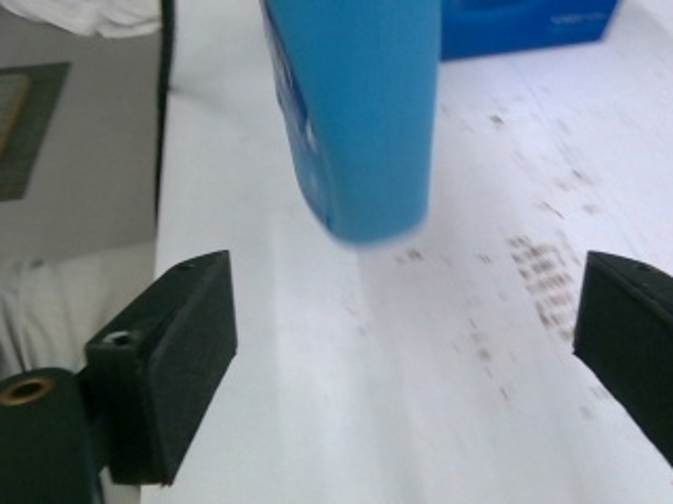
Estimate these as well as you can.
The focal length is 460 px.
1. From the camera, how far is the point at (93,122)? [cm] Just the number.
139.8
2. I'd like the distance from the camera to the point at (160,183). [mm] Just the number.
337
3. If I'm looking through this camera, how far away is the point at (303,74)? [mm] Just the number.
106
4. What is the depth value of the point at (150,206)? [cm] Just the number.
119.8
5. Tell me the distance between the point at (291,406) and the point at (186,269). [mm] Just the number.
165
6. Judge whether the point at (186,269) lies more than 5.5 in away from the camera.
no
